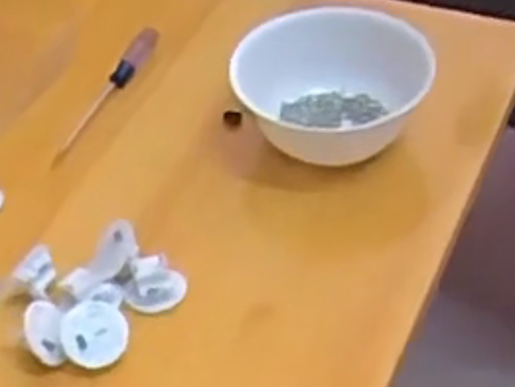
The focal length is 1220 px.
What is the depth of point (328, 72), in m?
0.692
